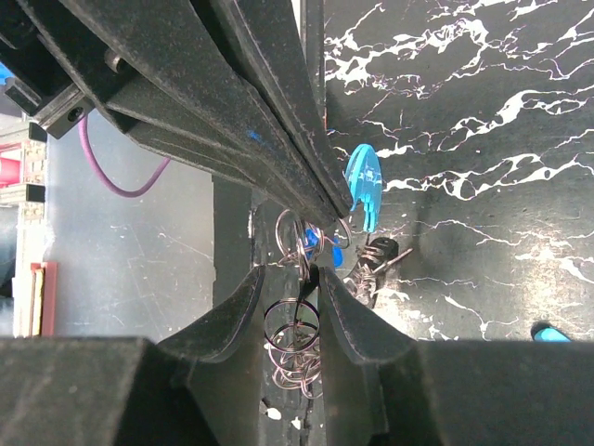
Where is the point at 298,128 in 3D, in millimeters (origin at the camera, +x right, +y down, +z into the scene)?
(0, -27, 99)

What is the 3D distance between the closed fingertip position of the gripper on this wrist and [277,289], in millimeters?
272

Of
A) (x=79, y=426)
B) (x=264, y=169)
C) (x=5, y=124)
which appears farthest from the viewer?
(x=5, y=124)

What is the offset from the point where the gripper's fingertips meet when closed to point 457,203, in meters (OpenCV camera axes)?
(0.147, -0.041, 0.181)

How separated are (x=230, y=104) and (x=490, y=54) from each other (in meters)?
0.329

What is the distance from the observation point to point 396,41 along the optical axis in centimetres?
36.3

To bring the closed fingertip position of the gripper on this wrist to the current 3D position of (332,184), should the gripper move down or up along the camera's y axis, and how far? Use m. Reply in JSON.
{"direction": "up", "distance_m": 0.033}

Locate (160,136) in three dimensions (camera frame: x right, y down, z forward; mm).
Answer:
(-48, -32, 126)

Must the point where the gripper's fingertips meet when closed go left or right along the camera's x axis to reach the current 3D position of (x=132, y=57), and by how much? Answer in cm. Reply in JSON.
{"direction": "left", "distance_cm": 3.0}

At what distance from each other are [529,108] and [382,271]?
0.630 ft

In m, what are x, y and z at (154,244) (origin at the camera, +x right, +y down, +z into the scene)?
(-0.199, 0.025, 0.505)

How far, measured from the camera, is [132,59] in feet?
0.226

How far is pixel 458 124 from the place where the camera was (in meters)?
0.333

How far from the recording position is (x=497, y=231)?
31.4 cm

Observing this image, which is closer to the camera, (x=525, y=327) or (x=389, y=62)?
(x=525, y=327)

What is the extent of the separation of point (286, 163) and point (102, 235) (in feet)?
1.790

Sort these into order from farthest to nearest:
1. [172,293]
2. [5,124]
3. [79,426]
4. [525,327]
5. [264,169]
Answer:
1. [5,124]
2. [172,293]
3. [525,327]
4. [264,169]
5. [79,426]

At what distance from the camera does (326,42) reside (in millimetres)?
399

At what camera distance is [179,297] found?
1.567ft

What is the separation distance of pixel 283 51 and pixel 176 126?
1.52 inches

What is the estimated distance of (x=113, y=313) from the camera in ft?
1.763

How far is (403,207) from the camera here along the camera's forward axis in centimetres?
35.2

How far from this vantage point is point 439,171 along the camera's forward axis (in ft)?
1.111

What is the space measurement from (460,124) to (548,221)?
0.112 m

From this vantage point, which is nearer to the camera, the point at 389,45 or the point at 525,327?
the point at 525,327
